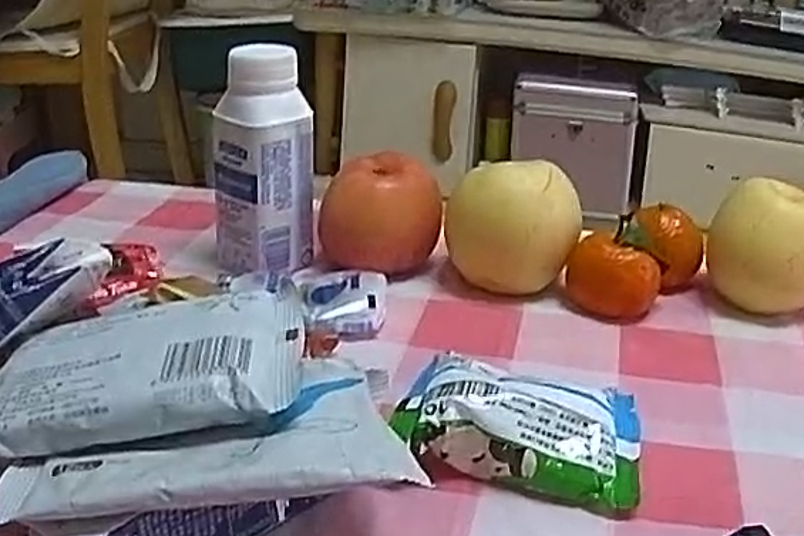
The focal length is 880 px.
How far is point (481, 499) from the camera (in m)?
0.343
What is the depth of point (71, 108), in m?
2.030
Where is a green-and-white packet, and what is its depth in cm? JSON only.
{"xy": [525, 447], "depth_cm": 33.9}
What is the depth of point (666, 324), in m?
0.478
